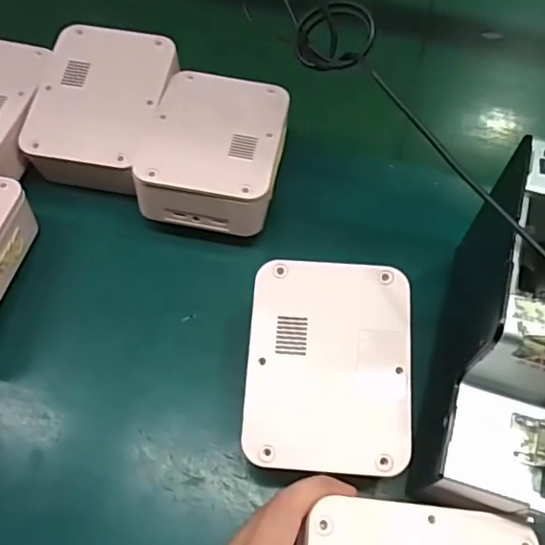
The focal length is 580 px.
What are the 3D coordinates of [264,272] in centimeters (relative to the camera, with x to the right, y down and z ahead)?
(-0.5, 0.0, 36.8)

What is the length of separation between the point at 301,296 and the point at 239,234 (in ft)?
0.300

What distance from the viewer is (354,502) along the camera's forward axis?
0.313 m

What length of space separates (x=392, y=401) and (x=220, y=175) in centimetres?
19.4

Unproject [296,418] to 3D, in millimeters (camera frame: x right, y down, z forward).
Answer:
(14, 86, 337)

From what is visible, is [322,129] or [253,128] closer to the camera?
[253,128]

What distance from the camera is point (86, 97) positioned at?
0.448m

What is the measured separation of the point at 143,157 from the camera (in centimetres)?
41.7

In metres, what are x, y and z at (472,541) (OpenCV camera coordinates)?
(0.108, 0.145, 0.311)

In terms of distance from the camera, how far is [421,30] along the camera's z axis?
0.585 m

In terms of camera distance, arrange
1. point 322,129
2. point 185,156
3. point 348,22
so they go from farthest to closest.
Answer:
point 322,129, point 348,22, point 185,156

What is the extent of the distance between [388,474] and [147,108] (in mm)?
312

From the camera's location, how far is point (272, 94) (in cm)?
46.5

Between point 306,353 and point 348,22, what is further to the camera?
point 348,22

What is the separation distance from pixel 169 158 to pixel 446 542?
0.301 m

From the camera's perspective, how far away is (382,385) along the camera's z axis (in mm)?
342

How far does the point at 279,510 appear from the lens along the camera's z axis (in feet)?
1.011

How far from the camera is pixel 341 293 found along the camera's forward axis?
14.19 inches

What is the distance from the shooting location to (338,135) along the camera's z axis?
2.144ft

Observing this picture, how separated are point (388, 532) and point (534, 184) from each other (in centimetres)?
19.9

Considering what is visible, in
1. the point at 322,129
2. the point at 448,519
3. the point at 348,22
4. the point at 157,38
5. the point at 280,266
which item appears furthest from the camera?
the point at 322,129

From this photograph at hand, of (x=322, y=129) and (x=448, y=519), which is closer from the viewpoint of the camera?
(x=448, y=519)

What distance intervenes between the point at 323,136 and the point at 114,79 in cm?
27.0
